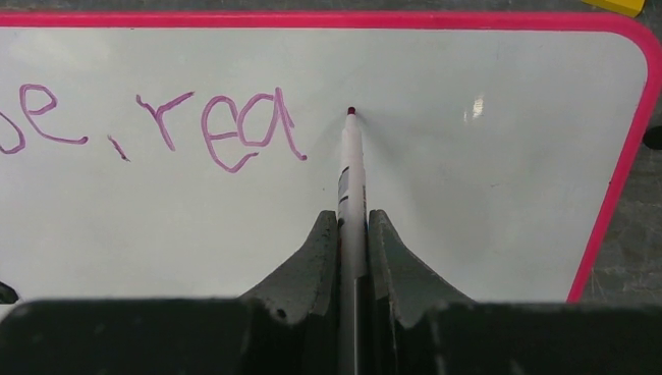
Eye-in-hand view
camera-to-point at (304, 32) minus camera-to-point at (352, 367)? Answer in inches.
3.1
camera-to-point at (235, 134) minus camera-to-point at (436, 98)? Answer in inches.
1.2
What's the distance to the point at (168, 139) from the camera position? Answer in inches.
8.5
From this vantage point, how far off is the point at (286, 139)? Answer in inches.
7.9
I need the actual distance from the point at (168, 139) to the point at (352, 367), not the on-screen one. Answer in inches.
6.3
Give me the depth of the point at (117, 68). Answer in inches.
7.8
